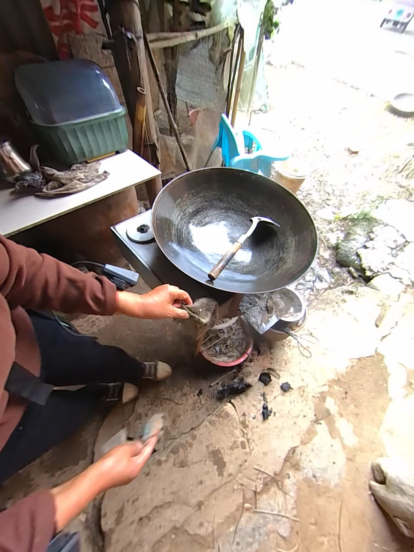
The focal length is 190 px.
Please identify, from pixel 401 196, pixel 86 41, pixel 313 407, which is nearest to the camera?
pixel 86 41

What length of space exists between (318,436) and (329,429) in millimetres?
65

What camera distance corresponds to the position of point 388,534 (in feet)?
2.392

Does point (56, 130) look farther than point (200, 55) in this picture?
No

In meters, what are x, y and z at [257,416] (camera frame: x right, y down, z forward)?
(0.231, 0.647, 0.896)

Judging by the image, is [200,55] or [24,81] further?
[200,55]

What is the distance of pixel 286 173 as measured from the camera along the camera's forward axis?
1664mm

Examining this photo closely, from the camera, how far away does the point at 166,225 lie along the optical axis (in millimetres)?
616

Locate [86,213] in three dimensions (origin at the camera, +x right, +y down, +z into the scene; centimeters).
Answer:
(-47.7, -24.6, 77.1)

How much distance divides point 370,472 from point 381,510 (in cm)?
10.8

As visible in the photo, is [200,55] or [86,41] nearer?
[86,41]

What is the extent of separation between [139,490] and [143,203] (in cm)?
154.3

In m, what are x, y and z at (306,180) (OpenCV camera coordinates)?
(1.042, -0.995, 2.027)

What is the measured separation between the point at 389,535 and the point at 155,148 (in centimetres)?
188.0

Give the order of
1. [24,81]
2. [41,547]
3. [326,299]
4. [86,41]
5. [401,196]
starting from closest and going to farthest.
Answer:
[41,547] → [24,81] → [86,41] → [326,299] → [401,196]

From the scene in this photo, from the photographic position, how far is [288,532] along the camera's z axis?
28.60 inches

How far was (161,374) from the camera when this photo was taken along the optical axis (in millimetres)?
989

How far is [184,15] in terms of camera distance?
1283mm

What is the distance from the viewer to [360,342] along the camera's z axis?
3.654 feet

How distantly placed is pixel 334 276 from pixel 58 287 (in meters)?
1.713

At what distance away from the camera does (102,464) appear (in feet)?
1.178

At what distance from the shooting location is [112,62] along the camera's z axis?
0.761 meters

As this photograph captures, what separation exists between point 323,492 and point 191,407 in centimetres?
62.2
